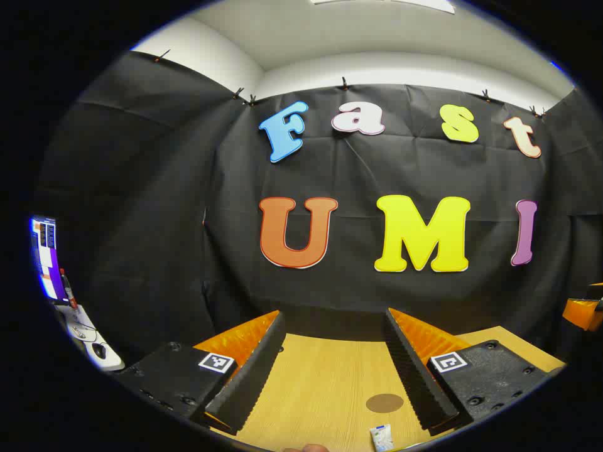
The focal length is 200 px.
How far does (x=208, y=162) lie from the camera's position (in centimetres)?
82.6

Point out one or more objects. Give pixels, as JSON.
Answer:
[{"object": "lit monitor", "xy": [45, 257]}, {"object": "wooden desk", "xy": [321, 383]}]

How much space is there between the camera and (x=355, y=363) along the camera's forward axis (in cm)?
47.8

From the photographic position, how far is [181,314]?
0.65 metres

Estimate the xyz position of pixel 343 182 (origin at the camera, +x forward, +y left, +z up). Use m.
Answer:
(0.684, -0.144, 0.174)

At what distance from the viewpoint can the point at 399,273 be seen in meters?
0.56

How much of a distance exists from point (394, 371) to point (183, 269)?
2.790 ft

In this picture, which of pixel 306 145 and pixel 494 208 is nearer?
pixel 494 208

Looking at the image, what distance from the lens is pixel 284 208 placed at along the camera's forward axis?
73.4 centimetres

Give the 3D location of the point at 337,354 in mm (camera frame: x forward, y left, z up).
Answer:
(544, -98, -494)

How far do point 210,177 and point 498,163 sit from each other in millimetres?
1221

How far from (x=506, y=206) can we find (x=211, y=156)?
1245mm

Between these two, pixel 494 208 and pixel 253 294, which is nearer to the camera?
pixel 494 208

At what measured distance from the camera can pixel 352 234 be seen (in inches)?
25.06

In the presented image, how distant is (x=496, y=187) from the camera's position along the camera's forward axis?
44.8 centimetres

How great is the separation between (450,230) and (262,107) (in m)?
1.12

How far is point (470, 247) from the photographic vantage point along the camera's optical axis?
1.536 ft
